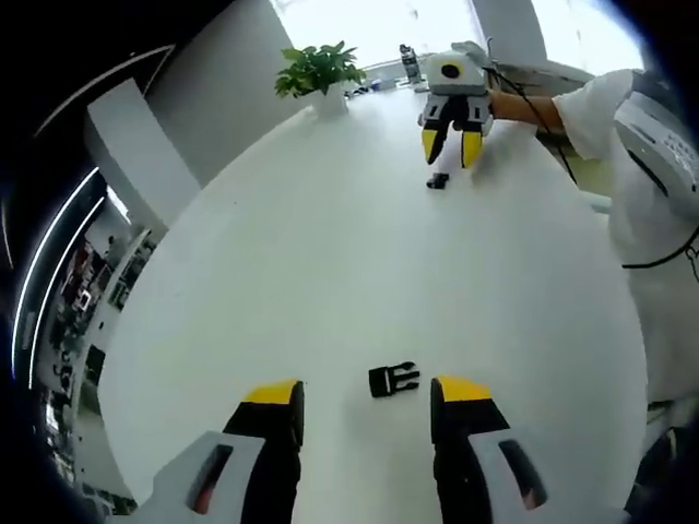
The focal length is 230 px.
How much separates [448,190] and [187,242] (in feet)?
1.96

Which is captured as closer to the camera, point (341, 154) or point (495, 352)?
point (495, 352)

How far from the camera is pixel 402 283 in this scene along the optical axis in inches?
7.50

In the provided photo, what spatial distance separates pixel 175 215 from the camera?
2032mm

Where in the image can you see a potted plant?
(319, 74)

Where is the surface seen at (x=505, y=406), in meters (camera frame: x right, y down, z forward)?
(0.091, 0.082, 0.107)

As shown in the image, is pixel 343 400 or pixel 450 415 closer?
pixel 450 415

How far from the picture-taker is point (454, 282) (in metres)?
0.17

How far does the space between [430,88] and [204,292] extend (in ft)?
1.52

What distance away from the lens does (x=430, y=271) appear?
0.19m

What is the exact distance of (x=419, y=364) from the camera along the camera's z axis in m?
0.15

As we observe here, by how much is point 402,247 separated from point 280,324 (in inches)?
5.41

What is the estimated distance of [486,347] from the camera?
0.14m

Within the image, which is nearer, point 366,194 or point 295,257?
point 295,257

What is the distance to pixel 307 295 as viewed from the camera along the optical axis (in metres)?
0.22

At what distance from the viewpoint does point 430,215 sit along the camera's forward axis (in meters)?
0.23

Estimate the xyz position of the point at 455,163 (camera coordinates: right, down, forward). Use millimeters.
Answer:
(133, -157, 275)

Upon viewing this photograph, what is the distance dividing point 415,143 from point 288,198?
0.24 m
